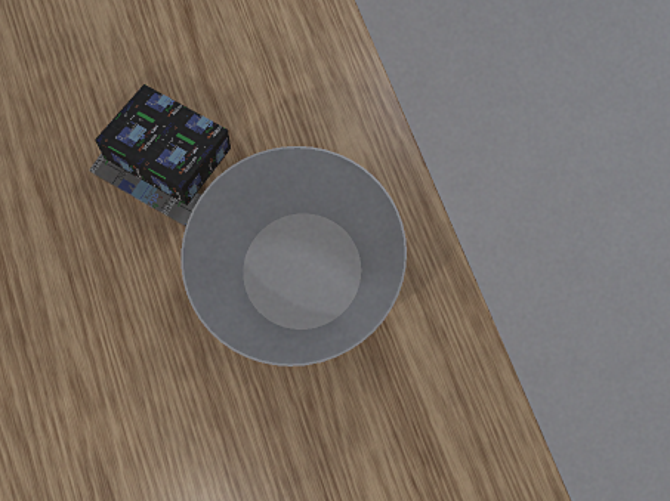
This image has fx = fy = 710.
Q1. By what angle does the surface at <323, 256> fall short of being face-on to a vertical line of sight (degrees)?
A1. 0

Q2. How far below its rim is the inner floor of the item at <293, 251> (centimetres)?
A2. 9.4

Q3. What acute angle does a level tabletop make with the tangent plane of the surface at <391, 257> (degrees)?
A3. 66

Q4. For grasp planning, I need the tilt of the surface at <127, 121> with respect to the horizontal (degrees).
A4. 11

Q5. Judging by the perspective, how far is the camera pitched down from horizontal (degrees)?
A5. 77

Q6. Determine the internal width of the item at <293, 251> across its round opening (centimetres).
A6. 22.4

